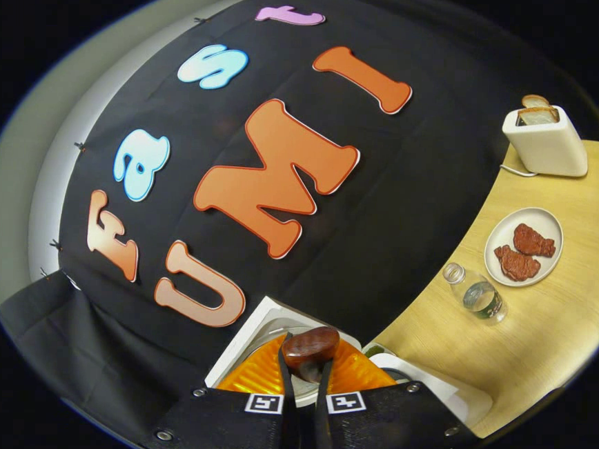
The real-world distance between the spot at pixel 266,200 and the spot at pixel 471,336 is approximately 591 millimetres.
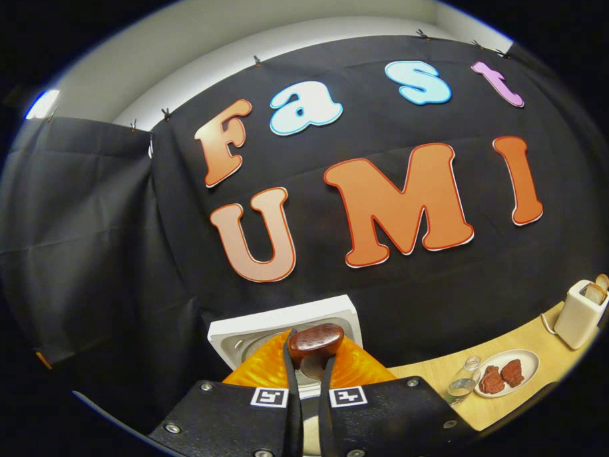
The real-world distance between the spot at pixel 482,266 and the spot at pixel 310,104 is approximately 743 millimetres.
